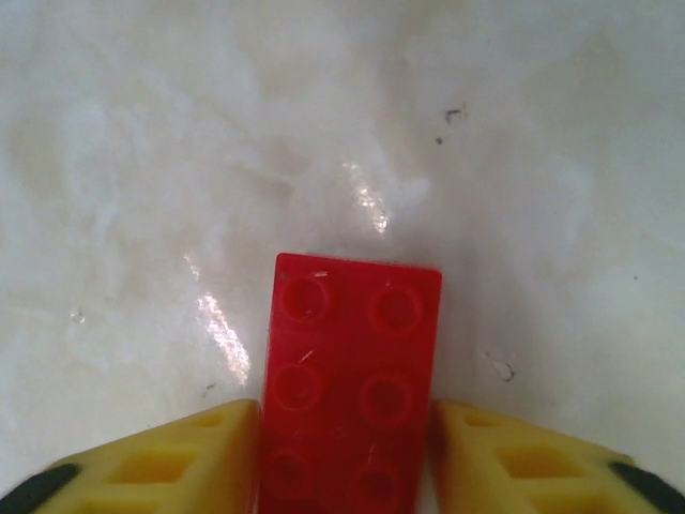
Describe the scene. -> A red toy building brick with round studs lies between two yellow gripper fingers at the bottom of the view. The surface beneath is pale and glossy with a marbled look, showing bright reflections and a few small dark specks.
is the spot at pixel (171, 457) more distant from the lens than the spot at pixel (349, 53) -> No
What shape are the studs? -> Round, like short cylinders
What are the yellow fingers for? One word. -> Gripping
